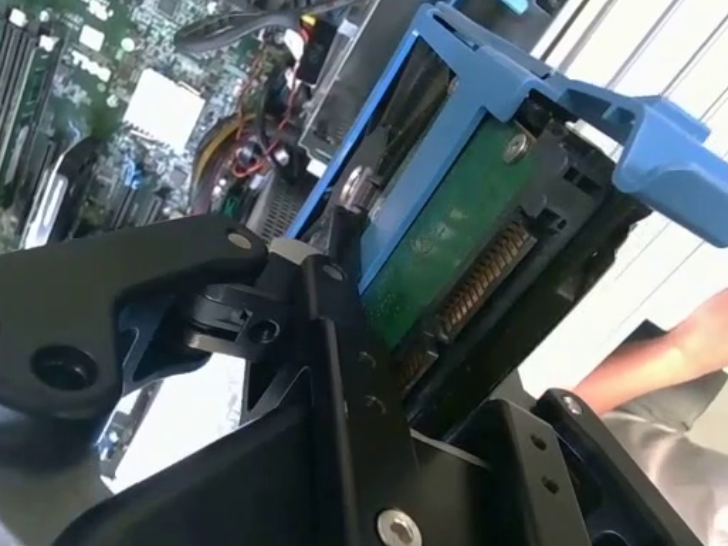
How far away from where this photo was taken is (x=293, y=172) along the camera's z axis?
0.371 metres

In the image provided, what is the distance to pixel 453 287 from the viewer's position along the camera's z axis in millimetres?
109

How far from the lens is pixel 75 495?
0.213ft

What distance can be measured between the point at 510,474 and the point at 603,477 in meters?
0.027

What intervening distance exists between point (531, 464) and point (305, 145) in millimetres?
221

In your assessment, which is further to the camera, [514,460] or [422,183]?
[422,183]

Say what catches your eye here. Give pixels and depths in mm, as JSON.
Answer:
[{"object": "disk", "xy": [457, 247], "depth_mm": 112}]

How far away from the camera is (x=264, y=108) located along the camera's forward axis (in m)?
0.341

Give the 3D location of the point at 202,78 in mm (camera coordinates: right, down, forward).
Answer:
(-112, -135, 390)

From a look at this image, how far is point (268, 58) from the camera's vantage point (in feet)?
1.259

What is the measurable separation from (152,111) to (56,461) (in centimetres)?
37.4

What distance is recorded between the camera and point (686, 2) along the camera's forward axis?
1.244ft

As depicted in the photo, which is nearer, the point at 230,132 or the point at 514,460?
the point at 514,460

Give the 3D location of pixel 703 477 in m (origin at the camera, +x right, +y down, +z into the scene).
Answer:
(0.454, 0.273, 0.741)

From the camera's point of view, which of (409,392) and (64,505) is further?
(409,392)

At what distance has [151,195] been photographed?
43.1cm

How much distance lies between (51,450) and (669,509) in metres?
0.099

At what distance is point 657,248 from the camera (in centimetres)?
47.4
